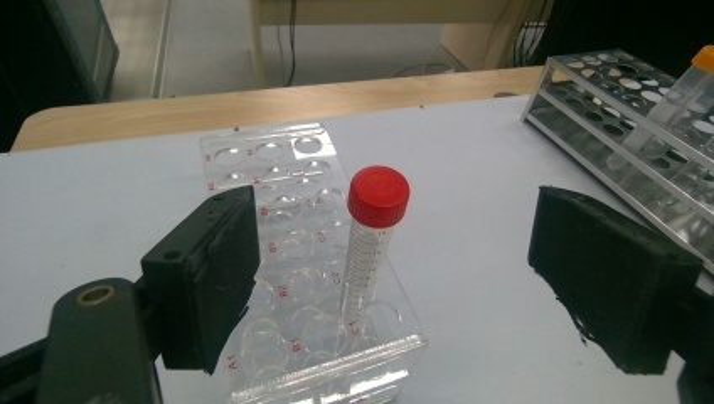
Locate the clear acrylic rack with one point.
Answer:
(307, 278)

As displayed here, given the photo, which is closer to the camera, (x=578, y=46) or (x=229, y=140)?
(x=229, y=140)

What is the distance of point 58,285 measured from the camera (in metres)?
0.224

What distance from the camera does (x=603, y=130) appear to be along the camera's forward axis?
326 mm

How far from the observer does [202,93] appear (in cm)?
163.9

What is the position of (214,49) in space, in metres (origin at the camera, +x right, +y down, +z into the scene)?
(-0.759, -0.815, 1.943)

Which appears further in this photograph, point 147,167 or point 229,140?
point 147,167

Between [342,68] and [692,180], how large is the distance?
5.948ft

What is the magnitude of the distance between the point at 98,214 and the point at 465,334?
26.9cm

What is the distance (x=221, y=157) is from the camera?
214mm

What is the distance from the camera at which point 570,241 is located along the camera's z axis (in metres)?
0.085

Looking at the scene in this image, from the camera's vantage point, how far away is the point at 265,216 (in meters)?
0.188

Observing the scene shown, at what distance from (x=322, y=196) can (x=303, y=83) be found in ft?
5.510

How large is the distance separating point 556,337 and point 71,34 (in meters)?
1.501

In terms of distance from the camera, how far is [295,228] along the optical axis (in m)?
0.184

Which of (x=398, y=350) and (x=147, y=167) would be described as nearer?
(x=398, y=350)

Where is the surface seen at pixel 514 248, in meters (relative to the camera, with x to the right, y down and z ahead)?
(0.120, 0.035, 0.278)

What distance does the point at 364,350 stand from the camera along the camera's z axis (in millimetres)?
143
